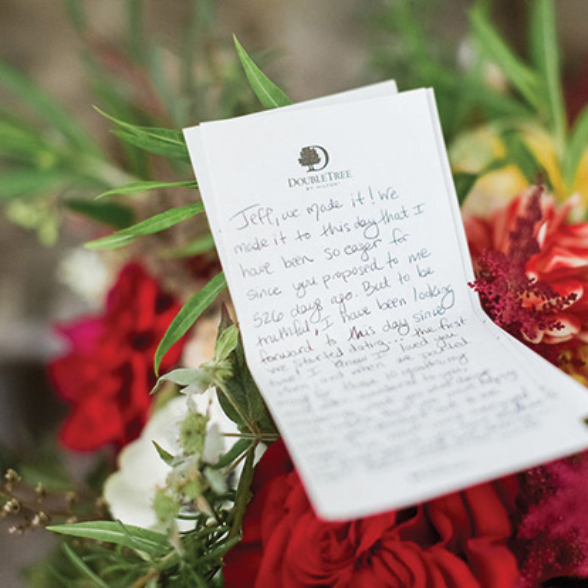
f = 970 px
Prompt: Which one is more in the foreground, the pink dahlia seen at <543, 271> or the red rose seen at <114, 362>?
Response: the pink dahlia

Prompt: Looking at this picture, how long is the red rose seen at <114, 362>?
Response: approximately 7.4 centimetres

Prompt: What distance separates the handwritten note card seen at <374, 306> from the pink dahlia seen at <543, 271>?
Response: approximately 6.1 centimetres

